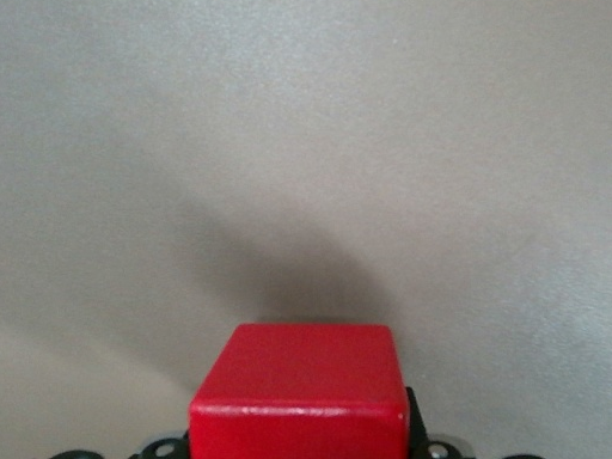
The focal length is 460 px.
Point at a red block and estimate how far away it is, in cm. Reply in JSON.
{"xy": [300, 405], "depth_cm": 10.3}
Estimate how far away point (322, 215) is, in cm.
15.9
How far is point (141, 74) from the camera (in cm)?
15.2
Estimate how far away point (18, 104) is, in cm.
15.5
